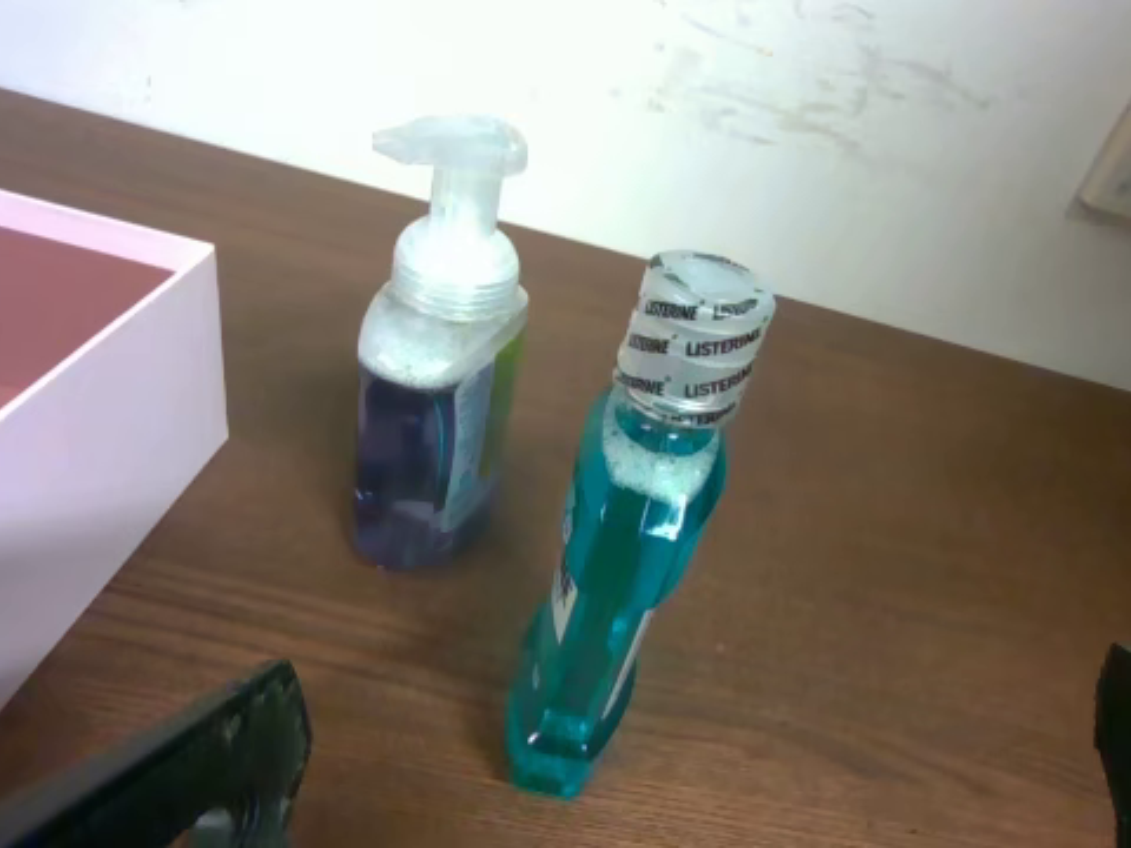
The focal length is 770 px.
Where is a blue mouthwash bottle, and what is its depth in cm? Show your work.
Location: (649, 467)
Edge pixels: (566, 507), (695, 543)
Size in pixels = sqrt((695 - 566)^2 + (543 - 507)^2) = 134 px
Actual size ≈ 3.5 cm
Depth = focal length * actual size / size in pixels = 770 * 3.5 / 134 = 20.1 cm
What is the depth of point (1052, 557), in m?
0.442
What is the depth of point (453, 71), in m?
0.537
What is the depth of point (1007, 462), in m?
0.515
